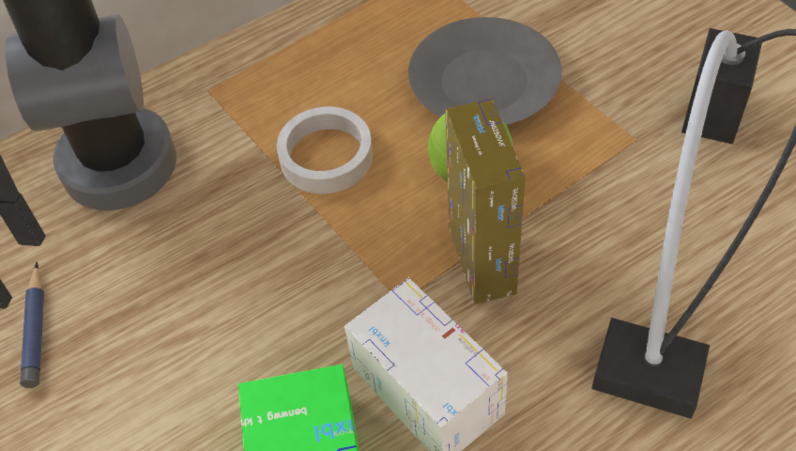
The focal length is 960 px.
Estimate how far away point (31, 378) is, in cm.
84.5
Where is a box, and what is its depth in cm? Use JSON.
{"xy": [427, 368], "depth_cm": 75.8}
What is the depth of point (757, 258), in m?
0.890
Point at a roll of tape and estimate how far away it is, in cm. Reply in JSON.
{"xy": [319, 123], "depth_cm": 100.5}
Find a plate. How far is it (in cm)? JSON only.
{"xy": [485, 68], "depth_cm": 104.6}
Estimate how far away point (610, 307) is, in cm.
86.9
